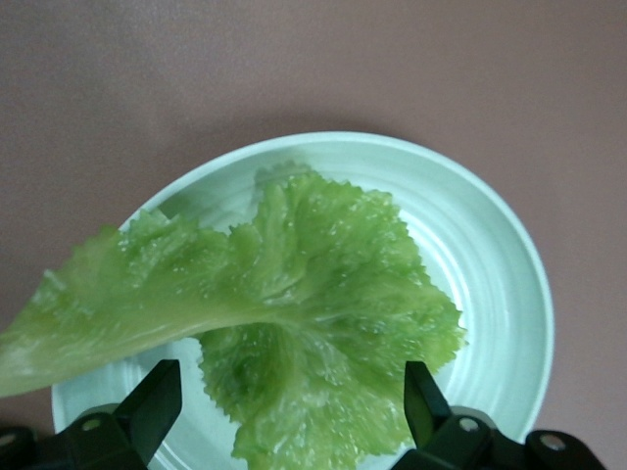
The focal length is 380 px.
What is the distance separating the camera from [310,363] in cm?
14.5

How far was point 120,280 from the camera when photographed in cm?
11.3

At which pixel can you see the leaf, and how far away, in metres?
[294,304], 0.139 metres

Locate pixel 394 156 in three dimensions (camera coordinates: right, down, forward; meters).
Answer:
(0.028, -0.030, 0.136)

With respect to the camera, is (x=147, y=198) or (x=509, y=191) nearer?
(x=147, y=198)

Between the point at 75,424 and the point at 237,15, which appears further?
the point at 237,15

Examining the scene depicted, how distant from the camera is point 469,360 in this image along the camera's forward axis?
178mm

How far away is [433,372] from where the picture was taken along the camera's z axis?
6.78 inches

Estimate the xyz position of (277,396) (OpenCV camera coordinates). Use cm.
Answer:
(-1.5, 5.9, 14.3)

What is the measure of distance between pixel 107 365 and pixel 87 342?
1.54 inches

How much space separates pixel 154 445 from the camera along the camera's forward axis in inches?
5.01

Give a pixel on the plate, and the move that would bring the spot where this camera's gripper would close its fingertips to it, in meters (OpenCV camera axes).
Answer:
(499, 263), offset (0.088, -0.052, -0.003)

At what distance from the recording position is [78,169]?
0.459 feet

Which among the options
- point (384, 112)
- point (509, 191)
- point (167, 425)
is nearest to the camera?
point (167, 425)

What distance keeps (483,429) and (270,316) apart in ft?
0.243

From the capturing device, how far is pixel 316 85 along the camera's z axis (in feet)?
0.494

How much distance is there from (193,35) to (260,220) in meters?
0.073

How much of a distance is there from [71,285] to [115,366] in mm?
50

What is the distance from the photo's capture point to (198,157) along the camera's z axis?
14.7cm
